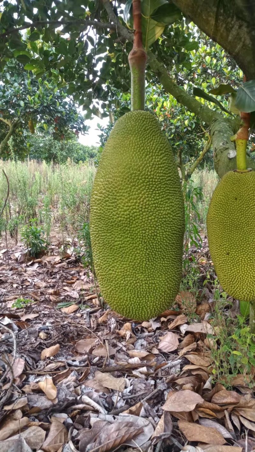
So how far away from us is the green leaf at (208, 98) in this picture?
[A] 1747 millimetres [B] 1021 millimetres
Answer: [B] 1021 millimetres
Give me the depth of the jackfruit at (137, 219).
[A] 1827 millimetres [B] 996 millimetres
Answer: [B] 996 millimetres
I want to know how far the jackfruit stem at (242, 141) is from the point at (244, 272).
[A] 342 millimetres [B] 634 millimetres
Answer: [A] 342 millimetres
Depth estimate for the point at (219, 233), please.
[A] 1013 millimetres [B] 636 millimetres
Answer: [A] 1013 millimetres
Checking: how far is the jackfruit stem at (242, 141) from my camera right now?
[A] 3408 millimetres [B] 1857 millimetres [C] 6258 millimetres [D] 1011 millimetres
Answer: [D] 1011 millimetres
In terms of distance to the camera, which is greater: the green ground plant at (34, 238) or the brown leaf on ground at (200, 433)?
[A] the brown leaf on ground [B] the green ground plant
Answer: [B] the green ground plant
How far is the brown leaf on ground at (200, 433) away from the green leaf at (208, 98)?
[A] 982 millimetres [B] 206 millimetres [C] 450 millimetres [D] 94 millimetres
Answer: [A] 982 millimetres
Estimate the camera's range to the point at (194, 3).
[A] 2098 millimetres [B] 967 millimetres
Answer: [B] 967 millimetres
